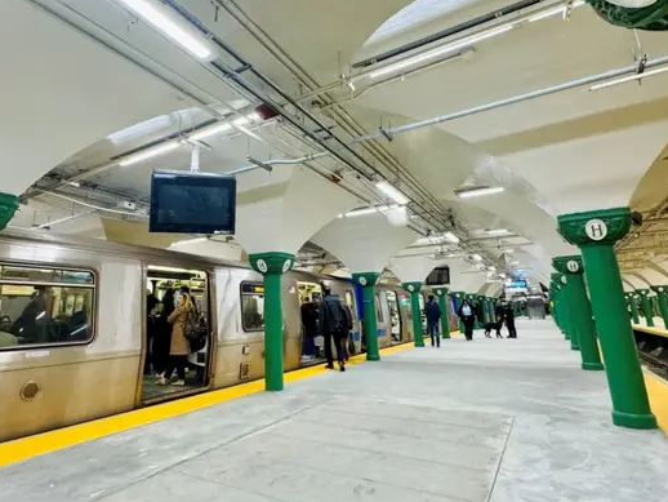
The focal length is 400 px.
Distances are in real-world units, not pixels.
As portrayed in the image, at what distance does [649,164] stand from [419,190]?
170 inches

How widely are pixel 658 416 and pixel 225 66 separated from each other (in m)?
5.43

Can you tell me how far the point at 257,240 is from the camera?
6.68 m

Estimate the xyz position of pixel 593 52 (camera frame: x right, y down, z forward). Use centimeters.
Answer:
(248, -195, 407)

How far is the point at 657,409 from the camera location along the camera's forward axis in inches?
192

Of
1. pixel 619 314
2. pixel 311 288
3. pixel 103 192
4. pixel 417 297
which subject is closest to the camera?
pixel 619 314

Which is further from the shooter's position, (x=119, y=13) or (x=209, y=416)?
(x=209, y=416)

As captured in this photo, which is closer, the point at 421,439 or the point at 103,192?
the point at 421,439

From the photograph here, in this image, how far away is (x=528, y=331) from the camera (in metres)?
22.3

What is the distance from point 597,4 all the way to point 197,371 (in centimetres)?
732

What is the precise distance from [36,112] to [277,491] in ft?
11.6

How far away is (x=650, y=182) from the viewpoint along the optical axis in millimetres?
7896

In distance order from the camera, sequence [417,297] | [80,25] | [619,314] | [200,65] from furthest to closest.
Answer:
[417,297]
[619,314]
[200,65]
[80,25]

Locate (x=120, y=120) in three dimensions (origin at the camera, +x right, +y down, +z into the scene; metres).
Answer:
(-2.14, -1.31, 3.61)

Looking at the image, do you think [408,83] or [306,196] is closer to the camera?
[408,83]

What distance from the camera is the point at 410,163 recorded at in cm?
734

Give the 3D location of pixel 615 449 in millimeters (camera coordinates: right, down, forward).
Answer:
(2224, 1574, 3699)

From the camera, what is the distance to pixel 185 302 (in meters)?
6.28

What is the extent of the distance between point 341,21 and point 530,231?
21.8 feet

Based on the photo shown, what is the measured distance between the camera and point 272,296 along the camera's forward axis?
6640 mm

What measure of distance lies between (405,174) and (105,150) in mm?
5255

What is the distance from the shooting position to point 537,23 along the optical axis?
378cm

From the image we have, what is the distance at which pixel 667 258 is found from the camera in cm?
2196
